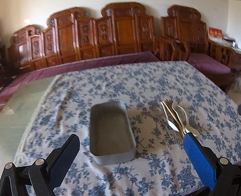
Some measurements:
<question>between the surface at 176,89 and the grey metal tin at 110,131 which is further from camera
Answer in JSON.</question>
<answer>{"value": "surface at 176,89"}</answer>
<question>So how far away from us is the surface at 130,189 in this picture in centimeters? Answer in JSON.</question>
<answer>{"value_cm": 25.2}</answer>
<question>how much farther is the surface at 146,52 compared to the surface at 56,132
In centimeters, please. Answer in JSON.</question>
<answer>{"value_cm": 97.3}</answer>
